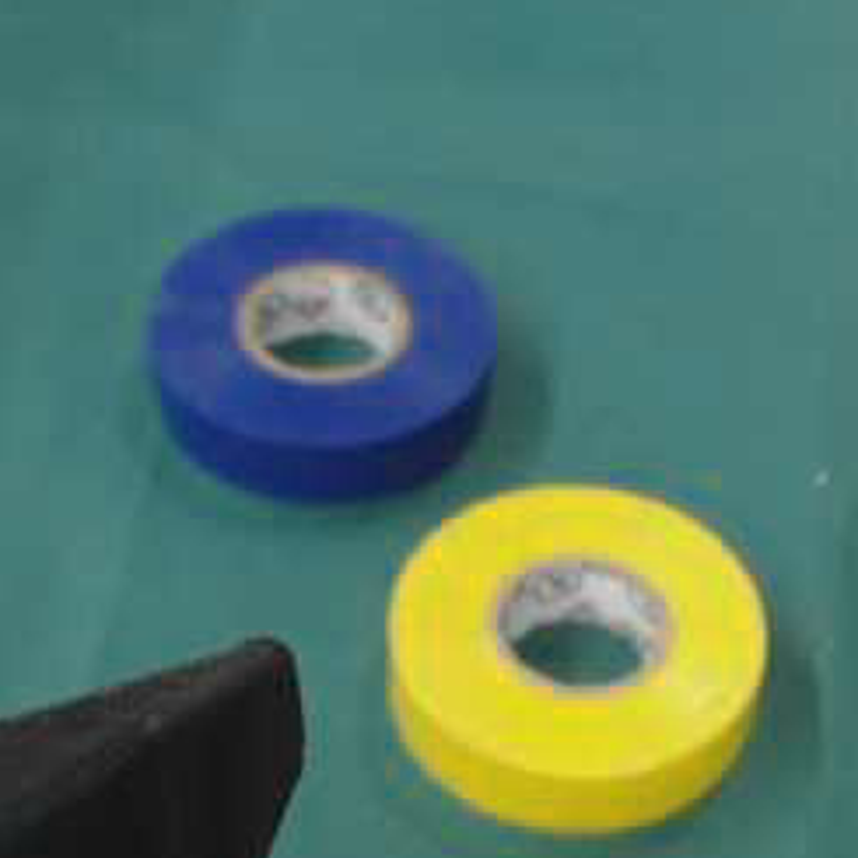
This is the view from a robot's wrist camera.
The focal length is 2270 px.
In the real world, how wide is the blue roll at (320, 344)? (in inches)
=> Roughly 2.9 in
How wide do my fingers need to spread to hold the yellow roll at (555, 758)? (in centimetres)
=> Roughly 7.3 cm
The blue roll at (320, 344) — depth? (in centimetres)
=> Roughly 51.1 cm
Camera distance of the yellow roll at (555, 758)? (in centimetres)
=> Roughly 42.7 cm
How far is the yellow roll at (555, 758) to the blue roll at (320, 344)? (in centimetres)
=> Roughly 13.5 cm
